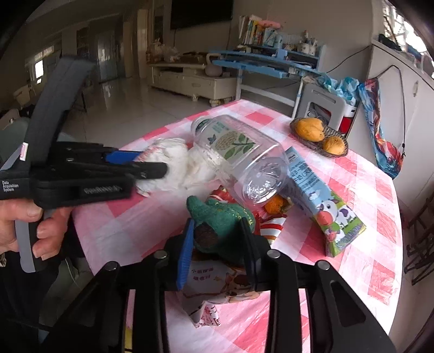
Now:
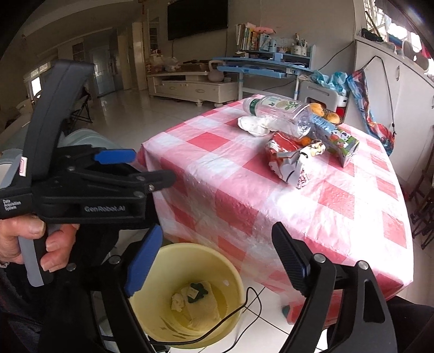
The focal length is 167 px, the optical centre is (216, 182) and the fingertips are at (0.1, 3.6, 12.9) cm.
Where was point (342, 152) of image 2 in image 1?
[329, 227]
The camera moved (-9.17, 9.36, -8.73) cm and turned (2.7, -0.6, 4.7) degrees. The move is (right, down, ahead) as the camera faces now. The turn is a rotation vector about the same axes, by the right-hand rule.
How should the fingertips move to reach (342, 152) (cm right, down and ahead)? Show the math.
In image 1: (329, 227)
Lens distortion: too large to triangulate
Depth ≈ 21.4 cm
Right of the camera ≈ 20.8 cm
Down from the camera ≈ -4.9 cm
From the fingertips = (right, down, depth) - fingertips = (20.8, -4.9, 21.4) - (0.1, 3.6, 12.9) = (20.7, -8.5, 8.5) cm
Is that point where the fingertips would close? no
